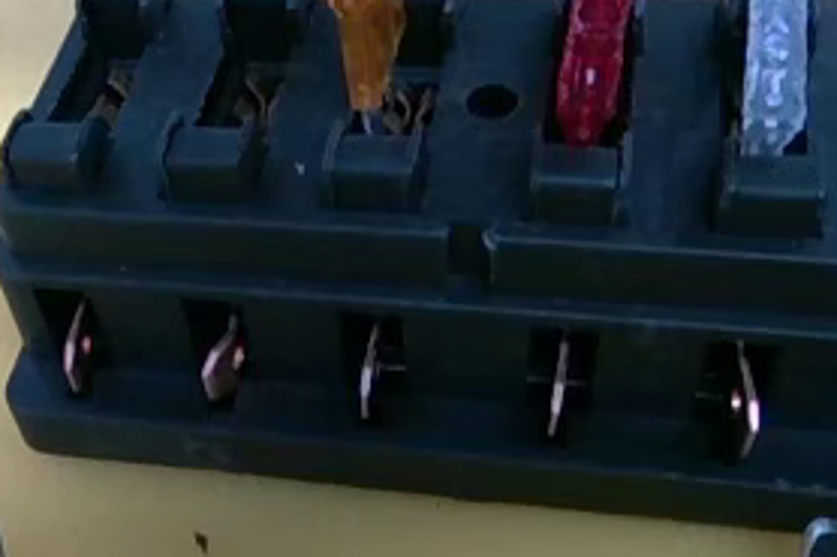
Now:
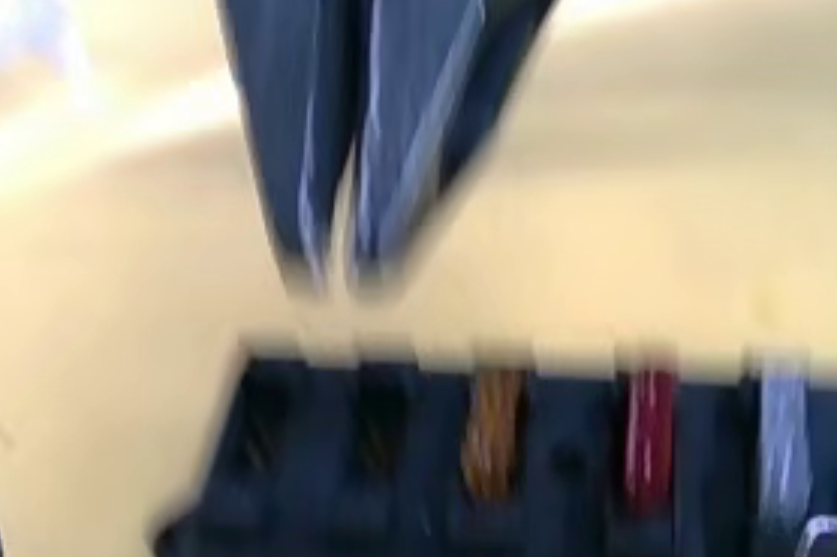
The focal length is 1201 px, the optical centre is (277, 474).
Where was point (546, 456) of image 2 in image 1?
[465, 88]
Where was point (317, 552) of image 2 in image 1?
[162, 207]
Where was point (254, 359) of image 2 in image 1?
out of view
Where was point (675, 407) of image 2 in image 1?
[638, 22]
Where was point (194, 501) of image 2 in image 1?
[11, 149]
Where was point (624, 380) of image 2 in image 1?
out of view
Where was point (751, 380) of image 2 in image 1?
out of view
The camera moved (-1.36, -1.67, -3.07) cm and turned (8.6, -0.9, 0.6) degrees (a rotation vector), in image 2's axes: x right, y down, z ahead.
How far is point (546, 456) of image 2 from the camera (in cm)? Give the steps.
Match in image 1: (465, 88)
Lens distortion: small
Without the rotation = (465, 88) rotated by (-8.6, 0.9, -0.6) degrees = (474, 276)
Shift in y = 276 - 456 = -180 px
Pixels from centre = 276 - 474 = -198 px
Depth = (focal length · move down - pixels from centre · move ahead) / shift = (1201 · (-1.67) - (-198) · (-3.07)) / (-180) = (-2005.67 - 607.86) / (-180) = -2613.53 / (-180) = 14.5 cm
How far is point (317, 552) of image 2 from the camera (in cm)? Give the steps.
Match in image 1: (162, 207)
Lens distortion: small
Without the rotation = (162, 207) rotated by (-8.6, 0.9, -0.6) degrees = (182, 393)
Shift in y = 393 - 552 = -159 px
Pixels from centre = 393 - 474 = -81 px
Depth = (focal length · move down - pixels from centre · move ahead) / shift = (1201 · (-1.67) - (-81) · (-3.07)) / (-159) = (-2005.67 - 248.67) / (-159) = -2254.34 / (-159) = 14.2 cm
